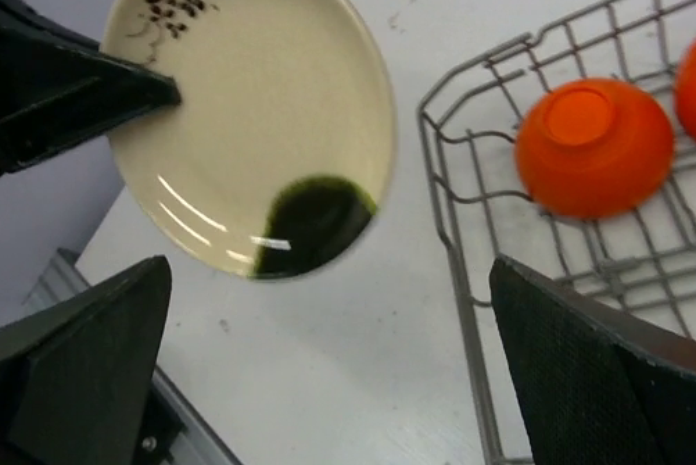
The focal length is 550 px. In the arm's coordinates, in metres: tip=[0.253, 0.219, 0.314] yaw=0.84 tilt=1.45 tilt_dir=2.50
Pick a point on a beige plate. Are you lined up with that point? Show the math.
Beige plate: at (262, 175)
Going straight down, the gripper lands at: (572, 410)
Offset right in the picture: about -0.065 m
Offset up in the picture: about 0.073 m
Picture right, in the arm's axes = (cos(yaw), sin(yaw)) = (cos(0.84), sin(0.84)) = (0.667, 0.745)
Picture up, in the arm's axes = (-sin(yaw), cos(yaw)) = (-0.745, 0.667)
Move = offset right * picture right + offset up * picture up = -0.065 * (0.667, 0.745) + 0.073 * (-0.745, 0.667) = (-0.098, 0.000) m
Target = tip + move = (0.253, 0.219) + (-0.098, 0.000) = (0.155, 0.219) m
Distance to move = sqrt((-0.098)^2 + 0.000^2) = 0.098 m
Lined up (within 0.02 m)? 0.098 >= 0.02, so no
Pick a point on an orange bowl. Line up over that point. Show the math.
Orange bowl: at (595, 143)
Going straight down, the gripper lands at: (572, 410)
Offset right in the picture: about 0.061 m
Offset up in the picture: about 0.153 m
Picture right, in the arm's axes = (cos(yaw), sin(yaw)) = (cos(0.84), sin(0.84)) = (0.667, 0.745)
Picture up, in the arm's axes = (-sin(yaw), cos(yaw)) = (-0.745, 0.667)
Move = offset right * picture right + offset up * picture up = 0.061 * (0.667, 0.745) + 0.153 * (-0.745, 0.667) = (-0.073, 0.147) m
Target = tip + move = (0.253, 0.219) + (-0.073, 0.147) = (0.180, 0.366) m
Distance to move = sqrt((-0.073)^2 + 0.147^2) = 0.164 m
Already lined up (within 0.02 m)? 0.164 >= 0.02, so no
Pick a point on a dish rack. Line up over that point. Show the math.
Dish rack: at (678, 261)
Going straight down, the gripper lands at: (572, 410)
Offset right in the picture: about 0.087 m
Offset up in the picture: about 0.084 m
Picture right, in the arm's axes = (cos(yaw), sin(yaw)) = (cos(0.84), sin(0.84)) = (0.667, 0.745)
Picture up, in the arm's axes = (-sin(yaw), cos(yaw)) = (-0.745, 0.667)
Move = offset right * picture right + offset up * picture up = 0.087 * (0.667, 0.745) + 0.084 * (-0.745, 0.667) = (-0.005, 0.121) m
Target = tip + move = (0.253, 0.219) + (-0.005, 0.121) = (0.248, 0.340) m
Distance to move = sqrt((-0.005)^2 + 0.121^2) = 0.121 m
Already lined up (within 0.02 m)? 0.121 >= 0.02, so no
